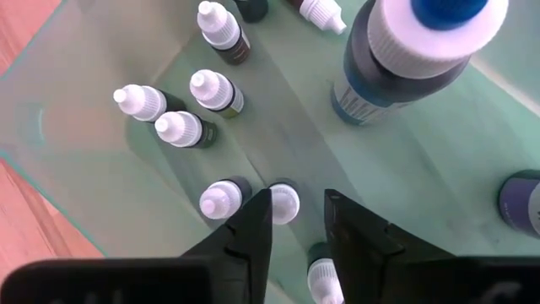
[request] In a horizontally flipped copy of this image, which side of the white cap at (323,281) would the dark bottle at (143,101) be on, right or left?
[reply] right
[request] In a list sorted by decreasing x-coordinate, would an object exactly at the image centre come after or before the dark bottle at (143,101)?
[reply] before
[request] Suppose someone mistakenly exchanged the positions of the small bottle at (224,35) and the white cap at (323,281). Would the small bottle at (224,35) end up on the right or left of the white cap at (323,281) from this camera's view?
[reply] right
